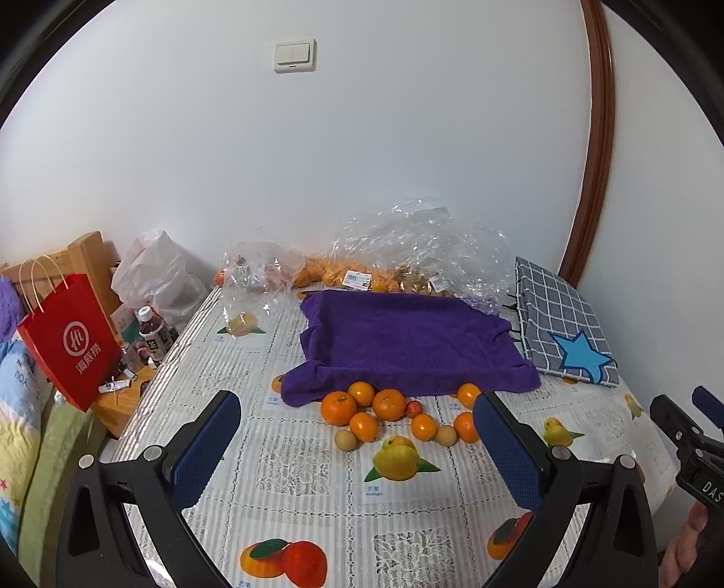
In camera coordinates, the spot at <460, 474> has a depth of 26 centimeters.
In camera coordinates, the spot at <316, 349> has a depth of 38 centimeters.
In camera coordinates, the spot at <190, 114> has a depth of 45 centimeters.
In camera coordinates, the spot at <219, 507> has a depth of 21 centimeters.
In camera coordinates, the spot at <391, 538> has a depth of 20 centimeters.
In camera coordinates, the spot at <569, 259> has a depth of 64 centimeters.
